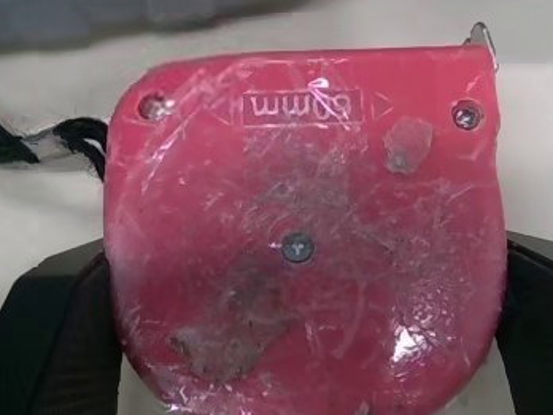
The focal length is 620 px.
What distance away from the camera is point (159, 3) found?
0.359ft

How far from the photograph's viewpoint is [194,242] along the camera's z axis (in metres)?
0.09

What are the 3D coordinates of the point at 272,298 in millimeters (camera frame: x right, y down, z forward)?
(-1, 12, 86)

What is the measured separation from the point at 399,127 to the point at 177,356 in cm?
4.4

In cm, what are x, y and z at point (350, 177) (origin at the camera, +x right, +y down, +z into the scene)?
(1.0, -0.4, 8.8)

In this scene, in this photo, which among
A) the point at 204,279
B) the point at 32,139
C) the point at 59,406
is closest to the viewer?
the point at 59,406

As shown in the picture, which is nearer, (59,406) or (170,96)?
(59,406)

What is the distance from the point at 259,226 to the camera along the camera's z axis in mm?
87

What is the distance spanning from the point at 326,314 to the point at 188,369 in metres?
0.02

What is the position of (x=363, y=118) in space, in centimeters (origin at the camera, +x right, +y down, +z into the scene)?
(1.2, -1.3, 8.9)

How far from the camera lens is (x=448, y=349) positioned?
8.6 centimetres

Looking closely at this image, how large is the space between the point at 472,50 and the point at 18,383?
7.3cm

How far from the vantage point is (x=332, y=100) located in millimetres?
89

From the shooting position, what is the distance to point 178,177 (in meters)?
0.09

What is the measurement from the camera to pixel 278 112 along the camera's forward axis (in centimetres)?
8.9

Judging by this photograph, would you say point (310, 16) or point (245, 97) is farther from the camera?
point (310, 16)

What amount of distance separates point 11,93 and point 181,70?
4.4 centimetres

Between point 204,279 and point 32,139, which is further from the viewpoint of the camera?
point 32,139

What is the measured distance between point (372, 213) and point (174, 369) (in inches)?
1.36

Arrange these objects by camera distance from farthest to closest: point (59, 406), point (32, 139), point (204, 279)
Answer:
point (32, 139) > point (204, 279) > point (59, 406)

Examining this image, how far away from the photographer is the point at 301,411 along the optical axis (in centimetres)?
8.5

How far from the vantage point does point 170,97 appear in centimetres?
8.9
